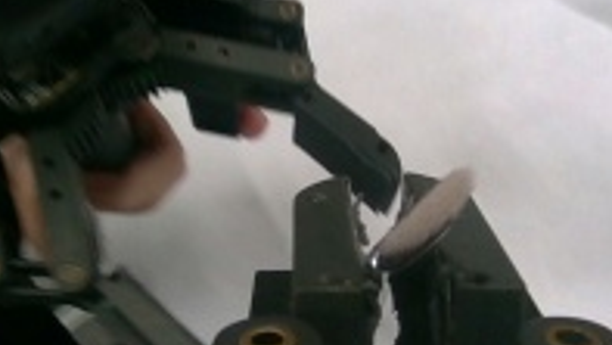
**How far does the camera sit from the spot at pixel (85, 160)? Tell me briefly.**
It's 22.3 cm away.

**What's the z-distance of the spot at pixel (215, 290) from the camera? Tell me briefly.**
That's 31.9 cm.

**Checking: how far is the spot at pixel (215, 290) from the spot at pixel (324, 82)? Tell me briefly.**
I'd say 13.6 cm.

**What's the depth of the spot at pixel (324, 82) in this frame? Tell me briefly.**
About 38.4 cm from the camera.

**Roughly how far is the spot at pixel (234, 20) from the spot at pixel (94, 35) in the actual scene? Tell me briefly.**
4.4 cm or so.

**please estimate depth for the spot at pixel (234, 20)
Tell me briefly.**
Looks like 21.9 cm.

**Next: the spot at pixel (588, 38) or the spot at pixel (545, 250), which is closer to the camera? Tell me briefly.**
The spot at pixel (545, 250), it seems.

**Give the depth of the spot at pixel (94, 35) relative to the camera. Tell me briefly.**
That's 20.5 cm.

